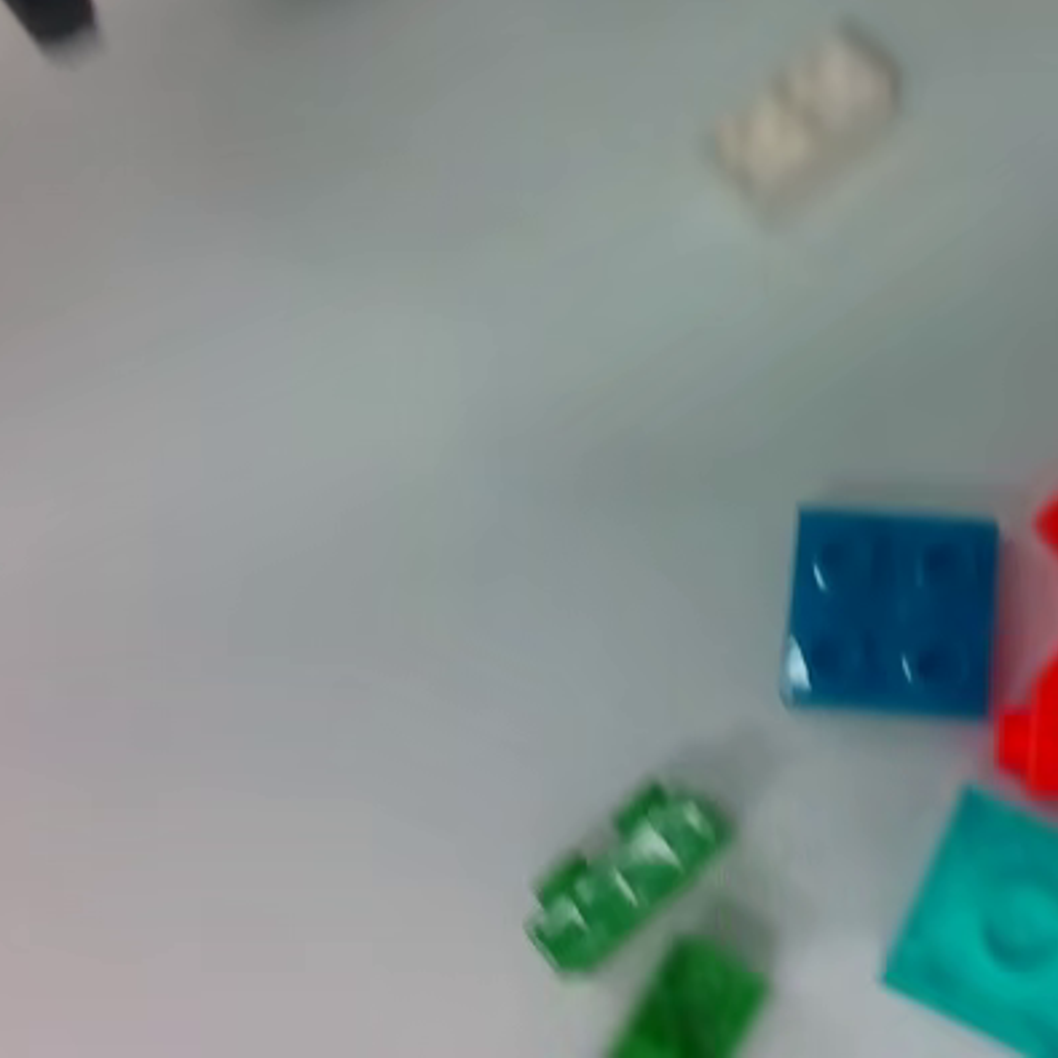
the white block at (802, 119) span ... 4 centimetres
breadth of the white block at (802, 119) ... 2 centimetres
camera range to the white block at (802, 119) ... 28 centimetres
